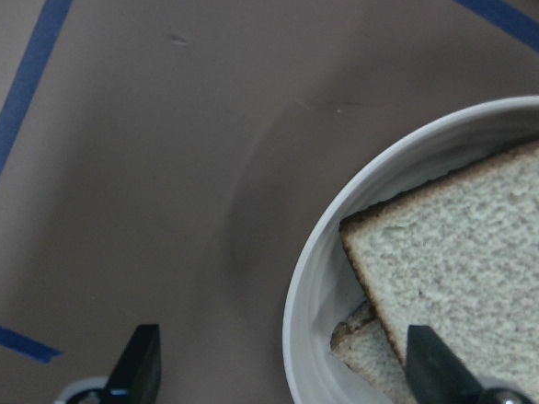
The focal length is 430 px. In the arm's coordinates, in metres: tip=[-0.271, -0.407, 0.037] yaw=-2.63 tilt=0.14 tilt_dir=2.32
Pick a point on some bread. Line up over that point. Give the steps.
Bread: pixel (443, 256)
Going straight down, the gripper lands at: (269, 282)
Gap right in the image ≈ 0.070 m
Gap up in the image ≈ 0.023 m
Image right, in the arm's axes = (cos(yaw), sin(yaw)) = (cos(-2.63), sin(-2.63)) = (-0.872, -0.490)
Image up, in the arm's axes = (-sin(yaw), cos(yaw)) = (0.490, -0.872)
Move = gap right × image right + gap up × image up = 0.070 × (-0.872, -0.490) + 0.023 × (0.490, -0.872) = (-0.050, -0.054) m
Goal = tip + move = (-0.271, -0.407) + (-0.050, -0.054) = (-0.321, -0.461) m
Distance to move = √((-0.050)² + (-0.054)²) = 0.074 m
Lined up before the move (within 0.02 m)? 0.074 ≥ 0.02, so no
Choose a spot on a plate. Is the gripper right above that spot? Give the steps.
Plate: pixel (325, 293)
Going straight down, the gripper lands at: (269, 282)
Gap right in the image ≈ 0.026 m
Gap up in the image ≈ -0.004 m
Image right, in the arm's axes = (cos(yaw), sin(yaw)) = (cos(-2.63), sin(-2.63)) = (-0.872, -0.490)
Image up, in the arm's axes = (-sin(yaw), cos(yaw)) = (0.490, -0.872)
Move = gap right × image right + gap up × image up = 0.026 × (-0.872, -0.490) + (-0.004) × (0.490, -0.872) = (-0.025, -0.009) m
Goal = tip + move = (-0.271, -0.407) + (-0.025, -0.009) = (-0.296, -0.416) m
Distance to move = √((-0.025)² + (-0.009)²) = 0.027 m
Lined up (within 0.02 m)? 0.027 ≥ 0.02, so no
